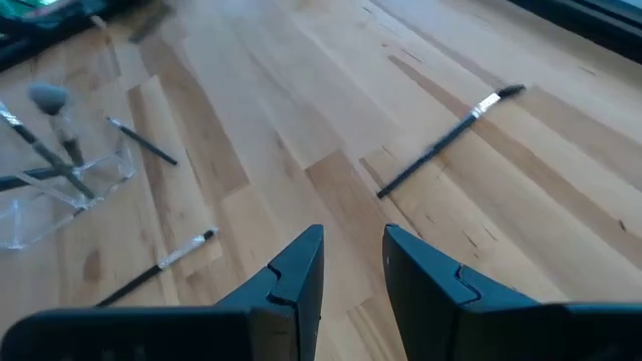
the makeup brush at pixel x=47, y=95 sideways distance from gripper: 0.209 m to the left
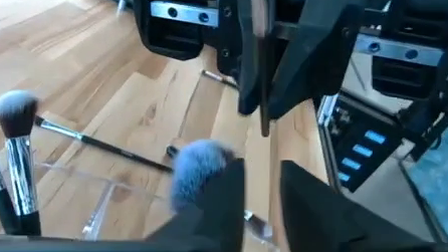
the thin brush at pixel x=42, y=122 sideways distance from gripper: 0.210 m to the left
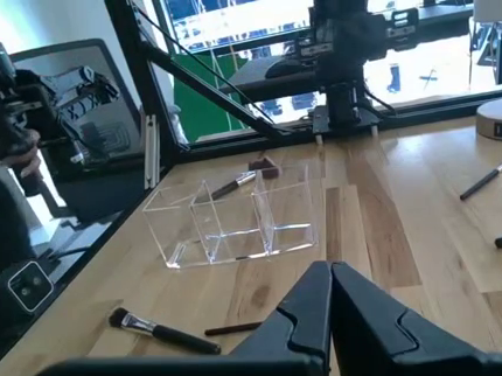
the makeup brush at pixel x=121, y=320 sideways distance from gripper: 0.186 m to the left
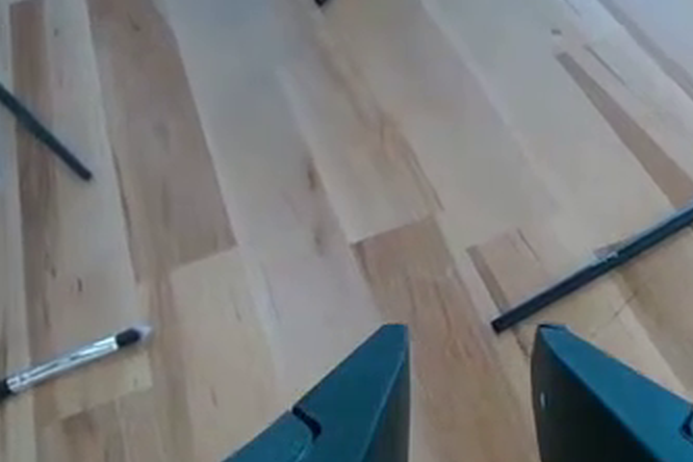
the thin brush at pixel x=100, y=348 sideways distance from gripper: 0.134 m to the left
